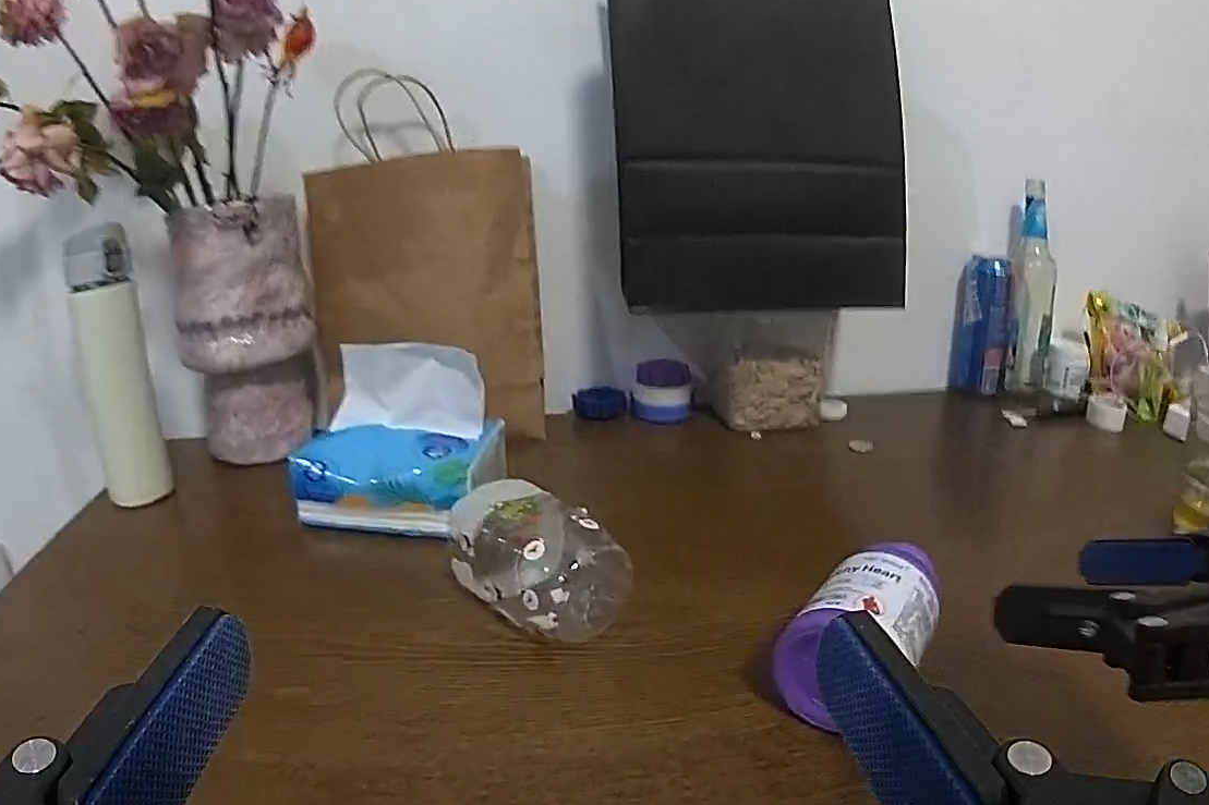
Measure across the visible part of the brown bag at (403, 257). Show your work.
Real span ≈ 20.5 cm
Endpoints: (312, 264), (534, 248)
Span in the image = √((534 − 312)² + (264 − 248)²) = 223 px
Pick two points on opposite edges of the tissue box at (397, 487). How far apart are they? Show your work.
Real span ≈ 7.2 cm
Endpoints: (395, 429), (399, 534)
Span in the image = √((399 − 395)² + (534 − 429)²) = 105 px
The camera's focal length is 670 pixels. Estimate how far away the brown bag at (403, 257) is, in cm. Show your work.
Distance from the camera = focal length × real span ÷ span in the image = 670 × 20.5 ÷ 223 = 61.6 cm
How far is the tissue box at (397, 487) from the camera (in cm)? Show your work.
Distance from the camera = focal length × real span ÷ span in the image = 670 × 7.2 ÷ 105 = 45.9 cm
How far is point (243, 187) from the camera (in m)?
0.589
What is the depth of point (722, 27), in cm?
46.2
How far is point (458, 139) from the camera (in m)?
0.597
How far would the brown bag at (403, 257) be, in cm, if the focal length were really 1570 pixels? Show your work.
Distance from the camera = focal length × real span ÷ span in the image = 1570 × 20.5 ÷ 223 = 144.3 cm
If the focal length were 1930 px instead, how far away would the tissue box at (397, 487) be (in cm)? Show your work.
Distance from the camera = focal length × real span ÷ span in the image = 1930 × 7.2 ÷ 105 = 132.3 cm
